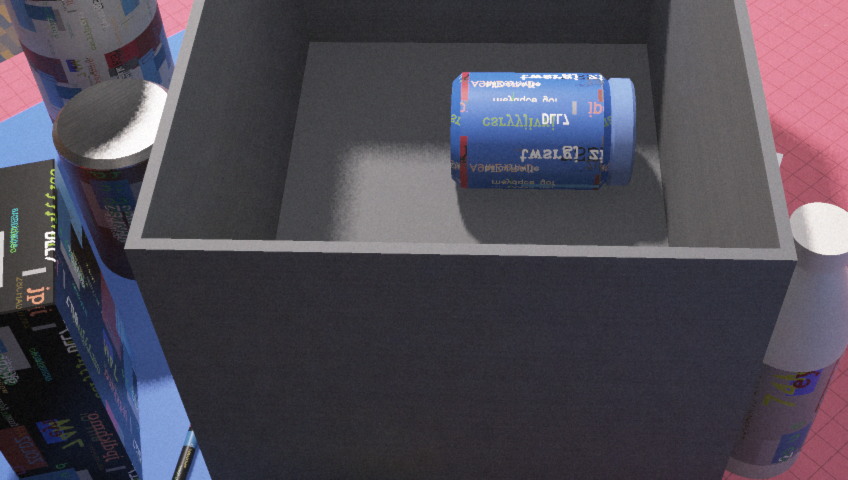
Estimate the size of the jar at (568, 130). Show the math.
Physical size ≈ 11.2 cm
Endpoints: (451, 130), (635, 131)
Apparent size = √((635 − 451)² + (131 − 130)²) = 184 px
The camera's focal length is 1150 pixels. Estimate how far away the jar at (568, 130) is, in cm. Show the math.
Depth = focal length × physical size ÷ apparent size = 1150 × 11.2 ÷ 184 = 70.0 cm
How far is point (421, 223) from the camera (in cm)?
73.7
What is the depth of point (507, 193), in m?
0.75
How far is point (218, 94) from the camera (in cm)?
57.6
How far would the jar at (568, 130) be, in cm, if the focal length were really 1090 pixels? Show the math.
Depth = focal length × physical size ÷ apparent size = 1090 × 11.2 ÷ 184 = 66.3 cm
